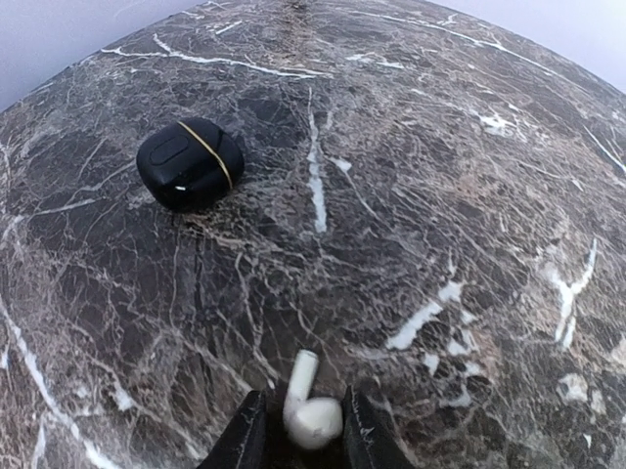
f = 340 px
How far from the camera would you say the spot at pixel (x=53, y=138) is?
I'd say 197 mm.
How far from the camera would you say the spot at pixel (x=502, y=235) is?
I'd say 133 mm.
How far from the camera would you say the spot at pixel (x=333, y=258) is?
I'd say 130 mm.
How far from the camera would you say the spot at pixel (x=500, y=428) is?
I'd say 87 mm.
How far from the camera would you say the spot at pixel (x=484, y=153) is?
I'd say 164 mm.
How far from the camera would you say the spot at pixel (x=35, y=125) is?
I'd say 213 mm.
